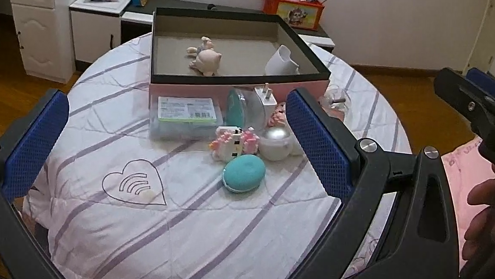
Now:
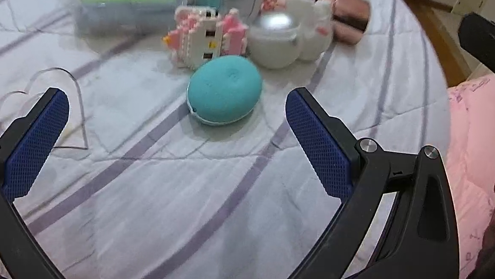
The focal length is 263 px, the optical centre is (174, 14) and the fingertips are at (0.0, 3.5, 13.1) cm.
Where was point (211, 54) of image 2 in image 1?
[236, 153]
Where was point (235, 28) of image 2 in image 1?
[251, 138]
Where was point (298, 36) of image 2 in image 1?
[289, 142]
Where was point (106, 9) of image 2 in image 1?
[173, 126]
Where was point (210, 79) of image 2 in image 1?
[236, 167]
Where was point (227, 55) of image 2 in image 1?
[246, 154]
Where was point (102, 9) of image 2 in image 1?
[171, 126]
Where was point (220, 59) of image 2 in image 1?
[242, 156]
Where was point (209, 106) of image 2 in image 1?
[235, 181]
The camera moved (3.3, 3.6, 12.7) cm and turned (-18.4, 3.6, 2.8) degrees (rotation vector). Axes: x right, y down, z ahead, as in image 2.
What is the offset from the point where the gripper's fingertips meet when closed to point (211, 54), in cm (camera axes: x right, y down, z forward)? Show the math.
Same point in image 1: (236, 153)
Lens distortion: too large to triangulate
Depth by eye: about 17.0 cm
Right of the camera = (x - centre x) * depth / focal length = (211 - 174) * 17.0 / 263 = 2.4 cm
Down from the camera = (y - centre y) * depth / focal length = (54 - 14) * 17.0 / 263 = 2.6 cm
Offset = (right, down, depth) - fingertips = (2.4, 2.6, 17.0) - (0.0, 3.5, 13.1) = (2.4, -0.9, 3.9) cm
Between the fingers? no
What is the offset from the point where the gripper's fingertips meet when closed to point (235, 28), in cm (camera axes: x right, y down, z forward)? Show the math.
Same point in image 1: (251, 138)
Lens distortion: too large to triangulate
Depth by eye: about 17.6 cm
Right of the camera = (x - centre x) * depth / focal length = (235 - 174) * 17.6 / 263 = 4.1 cm
Down from the camera = (y - centre y) * depth / focal length = (28 - 14) * 17.6 / 263 = 0.9 cm
Offset = (right, down, depth) - fingertips = (4.1, 0.9, 17.6) - (0.0, 3.5, 13.1) = (4.1, -2.6, 4.5) cm
Between the fingers? no
